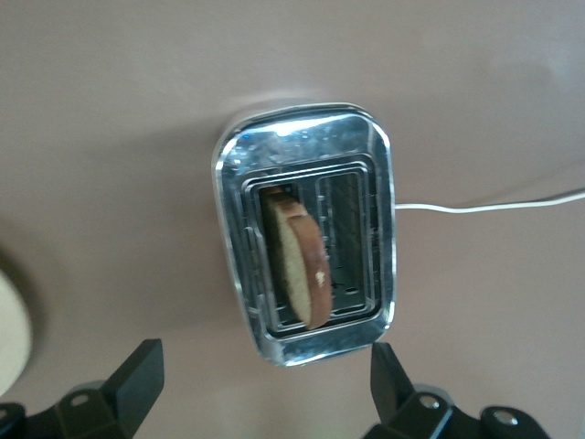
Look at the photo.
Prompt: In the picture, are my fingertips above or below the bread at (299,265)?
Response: below

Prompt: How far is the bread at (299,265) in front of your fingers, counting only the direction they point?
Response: 0.11 m

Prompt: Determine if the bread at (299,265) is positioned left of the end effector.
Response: no

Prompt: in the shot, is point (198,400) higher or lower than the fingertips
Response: lower

